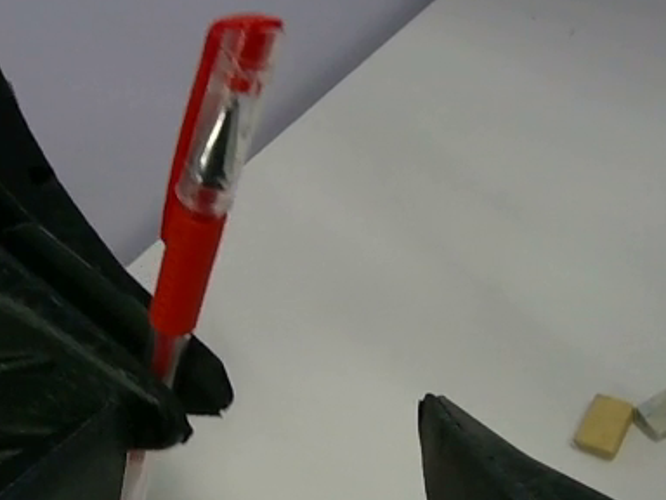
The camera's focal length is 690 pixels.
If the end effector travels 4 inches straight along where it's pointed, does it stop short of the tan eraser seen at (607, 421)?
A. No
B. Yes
B
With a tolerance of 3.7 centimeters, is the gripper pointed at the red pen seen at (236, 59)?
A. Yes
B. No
B
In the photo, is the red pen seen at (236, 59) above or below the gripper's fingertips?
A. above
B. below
A
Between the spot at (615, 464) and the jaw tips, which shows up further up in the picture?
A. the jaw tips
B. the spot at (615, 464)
A
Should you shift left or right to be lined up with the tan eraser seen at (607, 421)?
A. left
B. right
B
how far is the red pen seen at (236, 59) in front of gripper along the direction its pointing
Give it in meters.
0.025 meters
